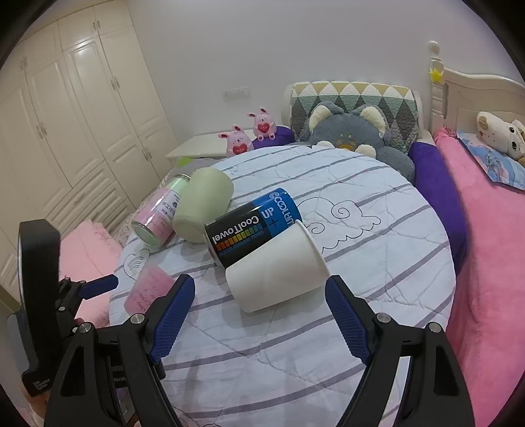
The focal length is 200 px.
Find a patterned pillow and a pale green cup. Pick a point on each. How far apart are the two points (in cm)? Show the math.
Patterned pillow: at (354, 99), depth ≈ 75.2 cm
Pale green cup: at (203, 210), depth ≈ 27.4 cm
Offset across the image ≈ 79.2 cm
Depth offset = 75.2 - 27.4 = 47.8 cm
Total distance = sqrt(offset across the image^2 + depth offset^2) = sqrt(79.2^2 + 47.8^2) = 92.5 cm
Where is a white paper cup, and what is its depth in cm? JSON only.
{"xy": [277, 271], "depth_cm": 17.1}
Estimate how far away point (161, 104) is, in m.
1.640
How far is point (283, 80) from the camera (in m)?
1.011
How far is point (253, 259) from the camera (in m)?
0.186
